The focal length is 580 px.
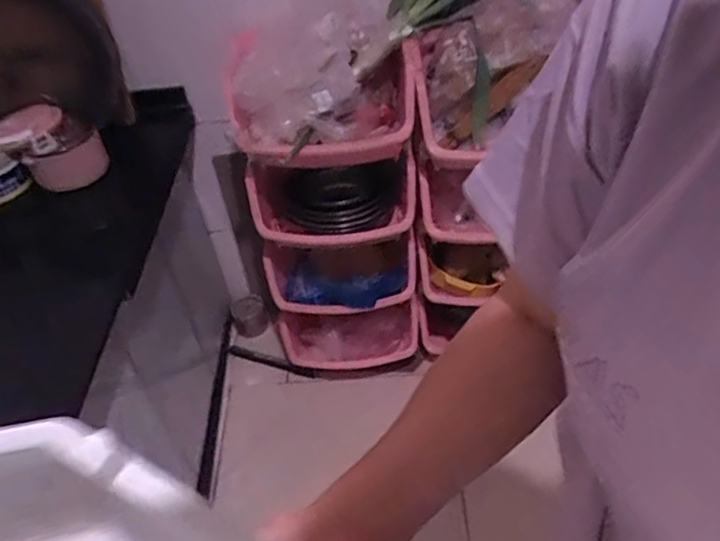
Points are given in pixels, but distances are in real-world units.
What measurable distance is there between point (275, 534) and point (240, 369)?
130.9 cm

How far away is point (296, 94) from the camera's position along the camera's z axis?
1064 mm

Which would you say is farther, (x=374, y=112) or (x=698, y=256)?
(x=374, y=112)

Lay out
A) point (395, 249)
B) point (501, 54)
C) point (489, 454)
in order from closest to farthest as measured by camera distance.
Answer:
point (489, 454) → point (501, 54) → point (395, 249)

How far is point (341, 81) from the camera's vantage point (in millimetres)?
1106

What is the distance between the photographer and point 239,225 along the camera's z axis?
146.8 centimetres

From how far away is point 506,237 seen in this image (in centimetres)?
38.7

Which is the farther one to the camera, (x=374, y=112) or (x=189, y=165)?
(x=189, y=165)

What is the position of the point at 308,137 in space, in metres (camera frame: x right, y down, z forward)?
(-0.095, -0.247, 1.085)

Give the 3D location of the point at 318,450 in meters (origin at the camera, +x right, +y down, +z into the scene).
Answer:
(-0.119, 0.513, 1.661)

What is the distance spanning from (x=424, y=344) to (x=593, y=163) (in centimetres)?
134.0

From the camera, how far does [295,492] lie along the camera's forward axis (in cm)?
161.3

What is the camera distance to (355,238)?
50.25 inches

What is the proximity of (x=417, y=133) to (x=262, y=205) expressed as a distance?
1.209 ft

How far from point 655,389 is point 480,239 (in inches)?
44.64

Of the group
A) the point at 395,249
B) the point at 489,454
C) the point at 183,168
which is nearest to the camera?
the point at 489,454

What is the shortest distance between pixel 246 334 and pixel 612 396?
150.0 cm

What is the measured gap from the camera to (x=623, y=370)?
0.846 feet

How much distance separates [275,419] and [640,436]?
1.439 metres

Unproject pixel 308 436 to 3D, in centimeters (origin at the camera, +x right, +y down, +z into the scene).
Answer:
(-14.5, 47.3, 165.8)

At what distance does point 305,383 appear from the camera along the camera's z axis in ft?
5.423

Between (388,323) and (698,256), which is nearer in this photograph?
(698,256)

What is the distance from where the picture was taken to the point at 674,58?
225 millimetres
